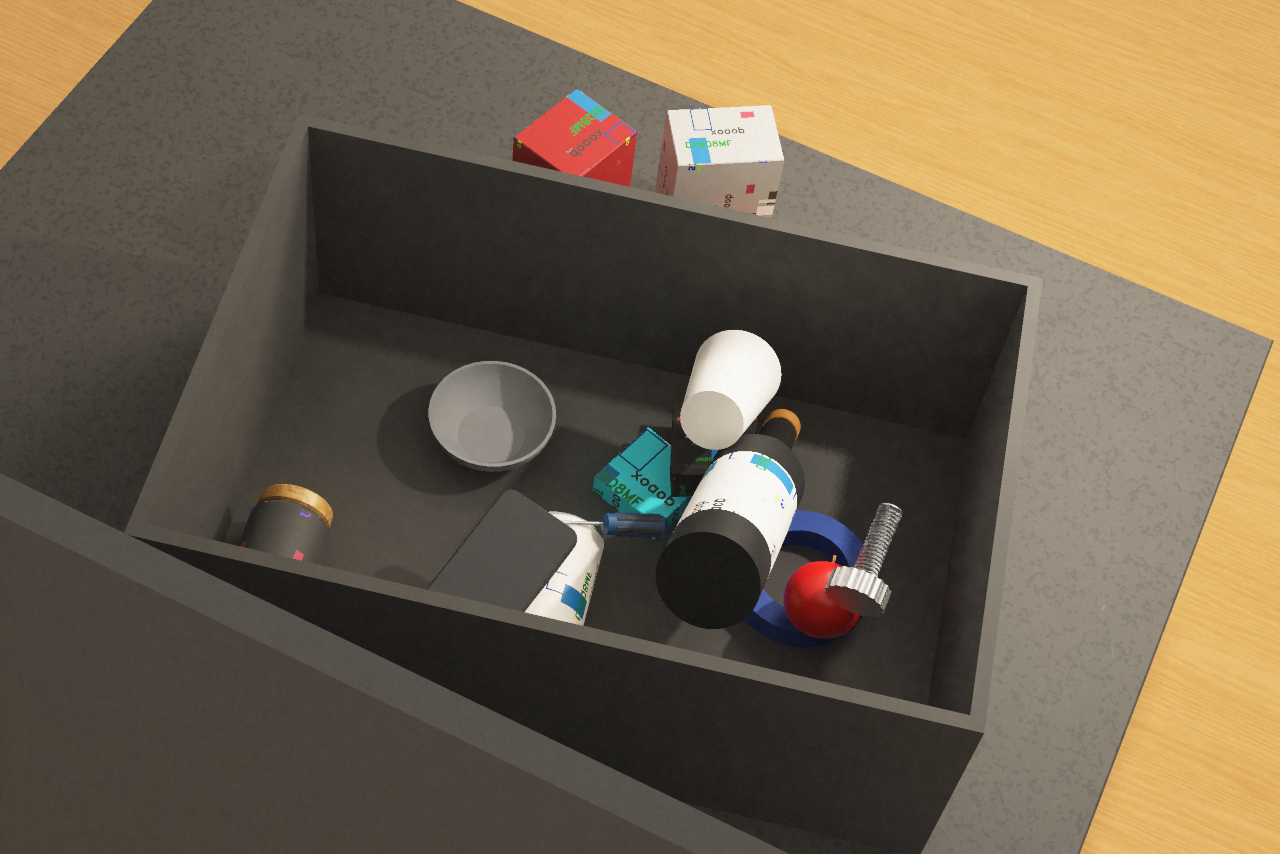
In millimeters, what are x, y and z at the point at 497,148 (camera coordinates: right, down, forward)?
(-133, -259, 1925)

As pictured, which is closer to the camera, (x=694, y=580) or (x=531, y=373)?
(x=694, y=580)

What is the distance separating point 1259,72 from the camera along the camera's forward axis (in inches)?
123.19

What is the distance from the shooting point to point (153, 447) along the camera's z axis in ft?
5.62

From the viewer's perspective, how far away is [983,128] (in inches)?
118.71

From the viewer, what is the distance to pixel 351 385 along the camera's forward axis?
1761mm

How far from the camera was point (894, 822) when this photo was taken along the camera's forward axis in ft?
5.02

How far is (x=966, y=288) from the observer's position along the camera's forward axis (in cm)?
162.4

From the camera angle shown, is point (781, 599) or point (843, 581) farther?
point (781, 599)

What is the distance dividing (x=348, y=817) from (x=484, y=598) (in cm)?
48.2

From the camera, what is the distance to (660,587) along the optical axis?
1469 mm

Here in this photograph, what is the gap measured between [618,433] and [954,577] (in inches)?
12.26

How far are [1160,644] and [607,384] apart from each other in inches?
42.20

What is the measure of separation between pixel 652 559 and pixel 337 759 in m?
0.67

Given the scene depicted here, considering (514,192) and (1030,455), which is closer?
(514,192)

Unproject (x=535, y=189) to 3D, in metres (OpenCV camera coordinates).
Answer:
(-0.083, -0.188, 1.636)

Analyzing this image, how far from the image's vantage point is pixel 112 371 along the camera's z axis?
1.75 meters
